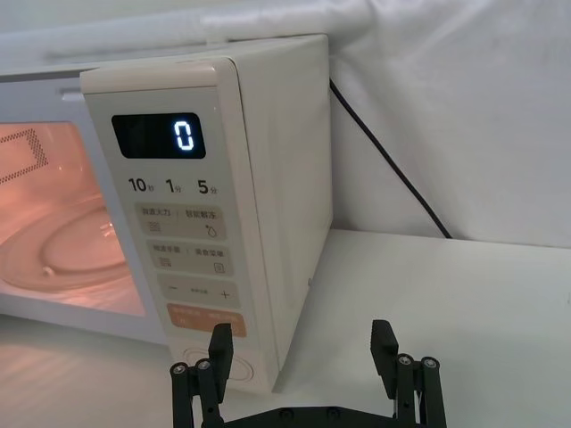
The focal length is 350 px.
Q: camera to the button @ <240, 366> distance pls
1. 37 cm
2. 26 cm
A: 2.
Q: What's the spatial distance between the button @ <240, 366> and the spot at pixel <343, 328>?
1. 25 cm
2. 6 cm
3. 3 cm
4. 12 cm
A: 4.
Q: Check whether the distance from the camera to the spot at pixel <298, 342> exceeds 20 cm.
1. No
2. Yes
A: 2.
